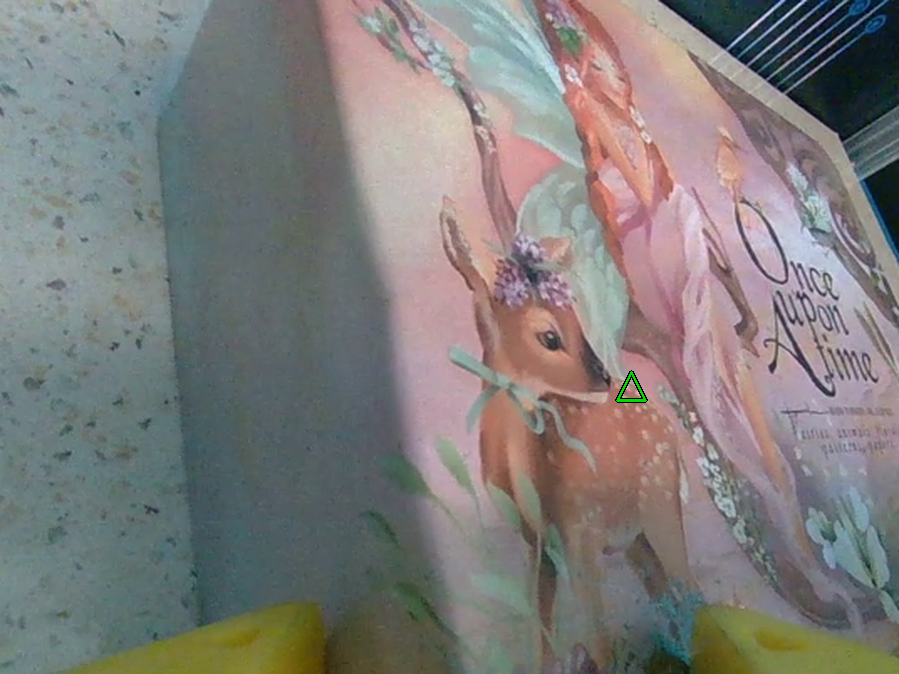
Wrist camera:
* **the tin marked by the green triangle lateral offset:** right 0.021 meters
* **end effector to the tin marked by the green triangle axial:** 0.035 meters
